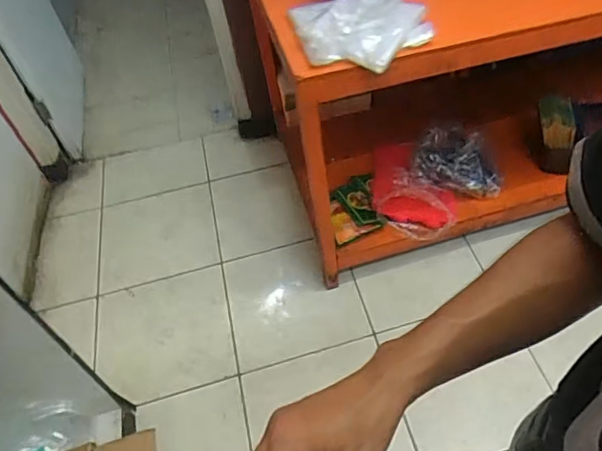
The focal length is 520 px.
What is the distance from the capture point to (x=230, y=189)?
1.91 m

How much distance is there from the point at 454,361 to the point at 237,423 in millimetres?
1113

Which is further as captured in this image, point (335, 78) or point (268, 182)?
point (268, 182)

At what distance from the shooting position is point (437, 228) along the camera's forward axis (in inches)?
59.16

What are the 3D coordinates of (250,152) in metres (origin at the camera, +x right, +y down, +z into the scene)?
(-0.189, -0.281, 1.983)

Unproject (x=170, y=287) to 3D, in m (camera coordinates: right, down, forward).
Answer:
(-0.394, 0.184, 1.639)

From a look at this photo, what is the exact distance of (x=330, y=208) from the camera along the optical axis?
1.57 metres

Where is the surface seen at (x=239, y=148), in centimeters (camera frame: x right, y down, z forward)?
(-23.1, -29.9, 198.4)

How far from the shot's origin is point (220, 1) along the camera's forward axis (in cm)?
166.9

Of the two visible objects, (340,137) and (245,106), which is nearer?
(340,137)

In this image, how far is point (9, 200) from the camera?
182.6 cm

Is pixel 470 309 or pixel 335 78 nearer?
pixel 470 309

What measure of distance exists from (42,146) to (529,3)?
1.66 m

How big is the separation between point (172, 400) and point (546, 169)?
1.27 meters

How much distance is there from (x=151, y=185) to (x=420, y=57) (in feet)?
3.96

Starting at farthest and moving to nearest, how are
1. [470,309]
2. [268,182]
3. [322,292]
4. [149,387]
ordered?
[268,182]
[322,292]
[149,387]
[470,309]

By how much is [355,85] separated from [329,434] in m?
0.83

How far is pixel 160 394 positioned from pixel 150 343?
0.15 m

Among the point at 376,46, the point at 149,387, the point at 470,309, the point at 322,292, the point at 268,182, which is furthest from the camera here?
the point at 268,182

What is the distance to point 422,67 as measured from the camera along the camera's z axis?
107.8cm

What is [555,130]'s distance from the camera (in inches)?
60.20

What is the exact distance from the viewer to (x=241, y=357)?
1.48 metres

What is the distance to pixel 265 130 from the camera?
203.8 cm
